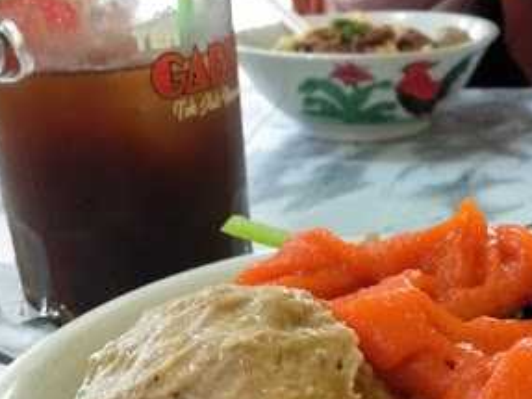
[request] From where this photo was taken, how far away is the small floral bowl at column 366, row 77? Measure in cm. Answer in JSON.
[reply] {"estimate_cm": 77.2}
